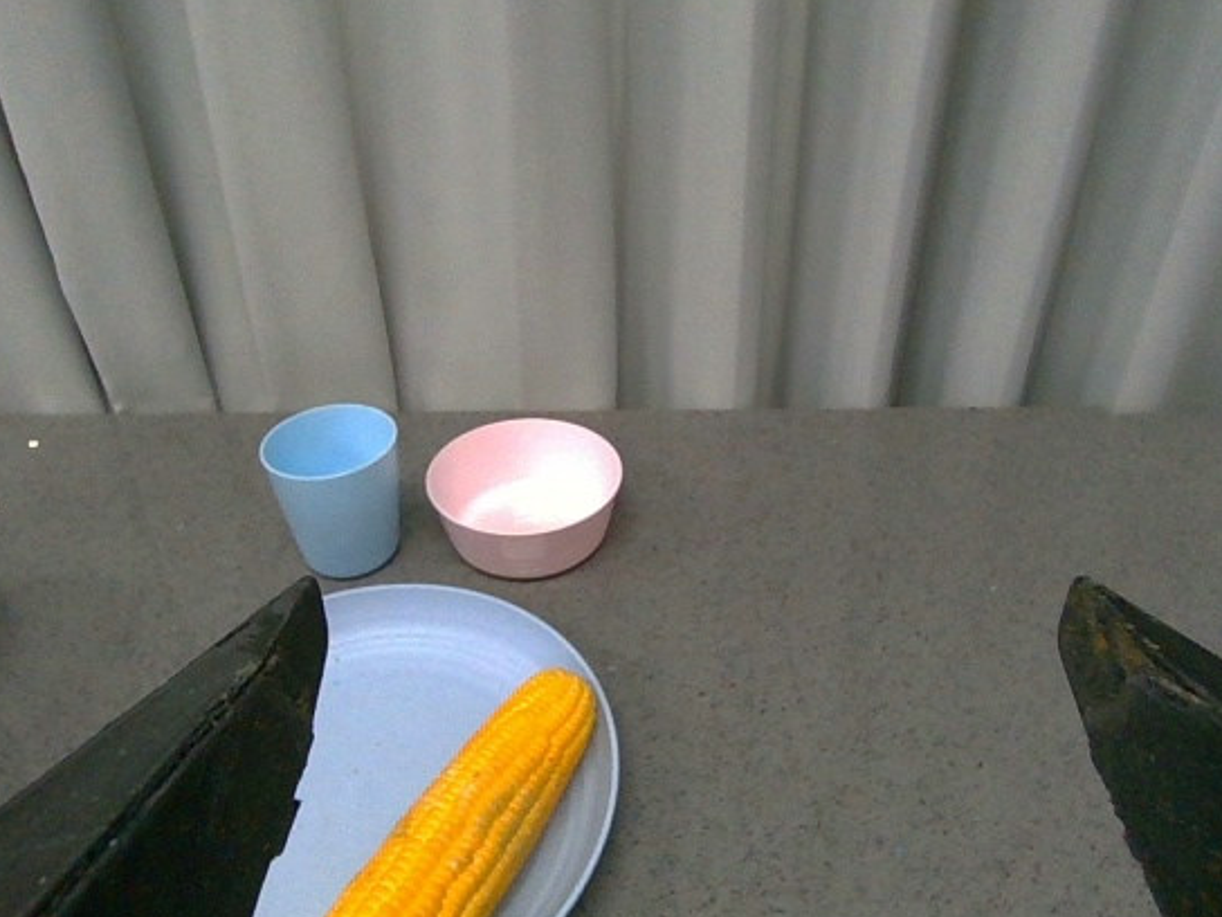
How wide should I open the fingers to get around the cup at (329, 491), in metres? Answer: approximately 0.07 metres
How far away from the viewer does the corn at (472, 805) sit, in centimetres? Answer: approximately 35 centimetres
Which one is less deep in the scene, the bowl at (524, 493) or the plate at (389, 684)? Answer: the plate
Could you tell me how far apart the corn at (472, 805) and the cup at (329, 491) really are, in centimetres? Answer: approximately 21 centimetres
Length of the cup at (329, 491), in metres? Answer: approximately 0.11 metres
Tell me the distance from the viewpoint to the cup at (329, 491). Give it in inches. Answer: approximately 20 inches
